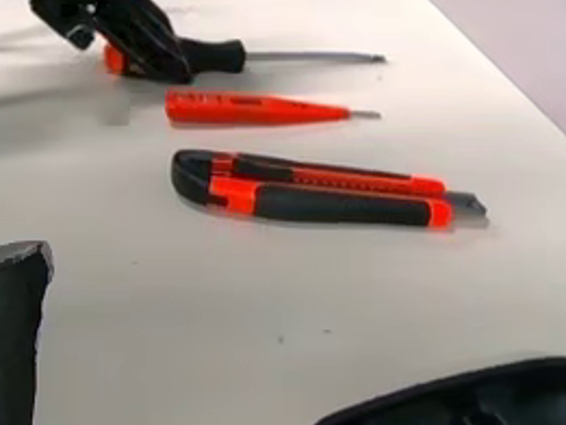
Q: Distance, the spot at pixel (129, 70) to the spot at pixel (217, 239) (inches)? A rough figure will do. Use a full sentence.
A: The distance from the spot at pixel (129, 70) to the spot at pixel (217, 239) is 6 inches.
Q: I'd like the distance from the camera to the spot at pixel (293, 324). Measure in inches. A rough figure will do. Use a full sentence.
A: The camera is separated from the spot at pixel (293, 324) by 14 inches.
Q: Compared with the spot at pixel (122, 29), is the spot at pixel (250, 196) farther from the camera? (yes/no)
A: no
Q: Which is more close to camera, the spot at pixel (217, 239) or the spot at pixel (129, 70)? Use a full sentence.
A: In the depth comparison of the spot at pixel (217, 239) and the spot at pixel (129, 70), the closer one is the spot at pixel (217, 239).
